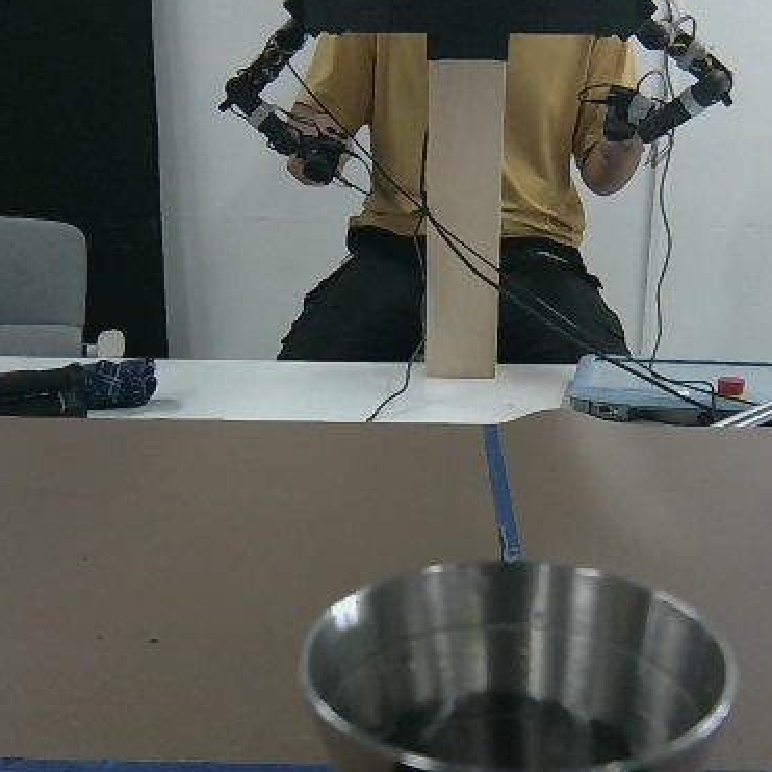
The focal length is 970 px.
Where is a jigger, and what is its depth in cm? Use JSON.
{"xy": [521, 714], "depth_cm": 23.0}
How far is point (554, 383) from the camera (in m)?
1.26
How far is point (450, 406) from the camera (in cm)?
113.4
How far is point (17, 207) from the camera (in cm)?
232.3
